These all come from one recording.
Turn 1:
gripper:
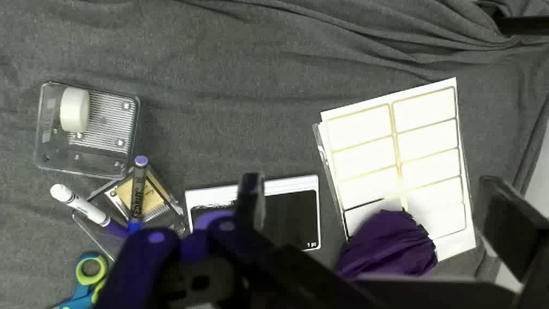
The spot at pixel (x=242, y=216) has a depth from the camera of 12.4 centimeters.
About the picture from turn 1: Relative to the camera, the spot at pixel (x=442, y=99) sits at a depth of 60.5 centimeters.
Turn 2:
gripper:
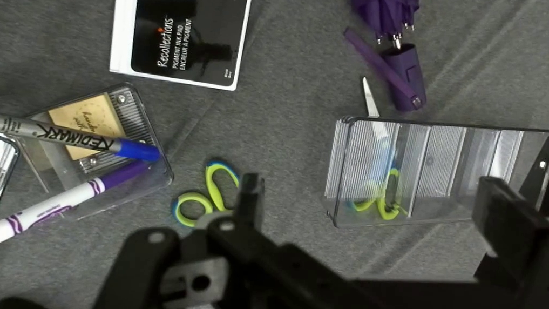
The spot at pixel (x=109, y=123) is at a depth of 39.2 centimeters.
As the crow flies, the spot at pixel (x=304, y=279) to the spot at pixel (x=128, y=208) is 40.7 centimeters.
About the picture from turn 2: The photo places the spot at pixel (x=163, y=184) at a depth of 37.7 centimeters.
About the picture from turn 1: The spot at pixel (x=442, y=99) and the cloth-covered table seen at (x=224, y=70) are 33.7 centimeters apart.
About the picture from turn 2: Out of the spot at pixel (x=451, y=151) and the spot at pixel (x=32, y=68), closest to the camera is the spot at pixel (x=32, y=68).
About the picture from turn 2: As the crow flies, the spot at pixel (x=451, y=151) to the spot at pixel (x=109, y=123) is 43.5 centimeters.
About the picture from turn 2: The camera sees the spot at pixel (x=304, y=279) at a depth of 8.6 centimeters.
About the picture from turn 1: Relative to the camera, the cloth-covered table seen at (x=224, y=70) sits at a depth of 54.3 centimeters.
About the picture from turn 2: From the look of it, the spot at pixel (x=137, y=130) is 42.4 centimeters from the camera.
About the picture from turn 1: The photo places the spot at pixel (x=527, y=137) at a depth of 65.1 centimeters.
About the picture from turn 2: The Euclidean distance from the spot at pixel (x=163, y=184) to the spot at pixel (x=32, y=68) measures 16.4 centimeters.
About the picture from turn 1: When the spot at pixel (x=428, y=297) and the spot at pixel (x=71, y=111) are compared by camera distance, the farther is the spot at pixel (x=71, y=111).
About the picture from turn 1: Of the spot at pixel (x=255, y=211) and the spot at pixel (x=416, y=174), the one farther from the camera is the spot at pixel (x=416, y=174).
